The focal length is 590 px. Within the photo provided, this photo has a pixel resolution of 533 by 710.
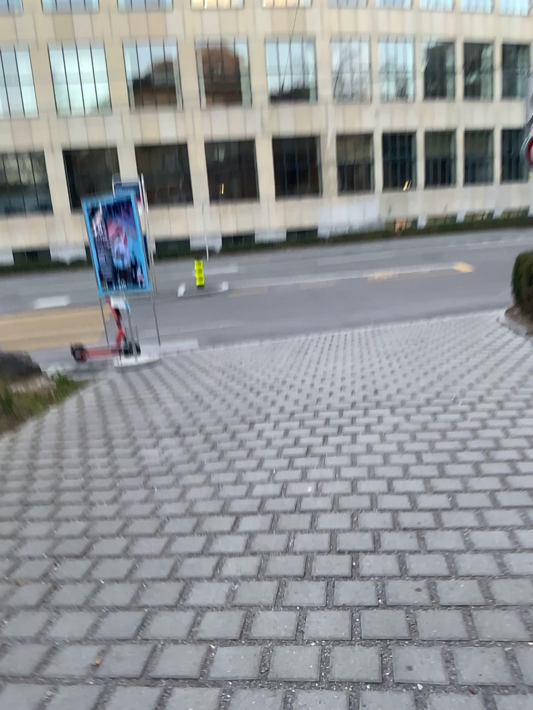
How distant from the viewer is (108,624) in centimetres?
226

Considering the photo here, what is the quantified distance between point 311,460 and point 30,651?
6.48 feet

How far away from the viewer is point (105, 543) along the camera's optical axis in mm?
2891

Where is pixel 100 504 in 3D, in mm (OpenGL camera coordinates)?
(-934, -891, -3352)

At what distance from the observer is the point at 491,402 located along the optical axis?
446 centimetres

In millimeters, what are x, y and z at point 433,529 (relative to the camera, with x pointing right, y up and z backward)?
(769, -838, -2721)

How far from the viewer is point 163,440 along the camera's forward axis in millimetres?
4387

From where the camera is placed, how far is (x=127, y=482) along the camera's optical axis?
3.64m

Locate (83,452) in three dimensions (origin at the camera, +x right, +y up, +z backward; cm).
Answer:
(-131, -76, -428)

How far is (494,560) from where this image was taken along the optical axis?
244 centimetres

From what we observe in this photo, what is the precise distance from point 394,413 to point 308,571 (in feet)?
7.14

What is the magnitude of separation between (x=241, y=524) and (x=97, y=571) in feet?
2.35

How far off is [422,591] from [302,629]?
500 millimetres

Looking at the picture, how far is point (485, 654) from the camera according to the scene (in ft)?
6.29

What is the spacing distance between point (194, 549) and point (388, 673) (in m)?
1.15

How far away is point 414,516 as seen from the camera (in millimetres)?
2867

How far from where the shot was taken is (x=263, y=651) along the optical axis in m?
2.02
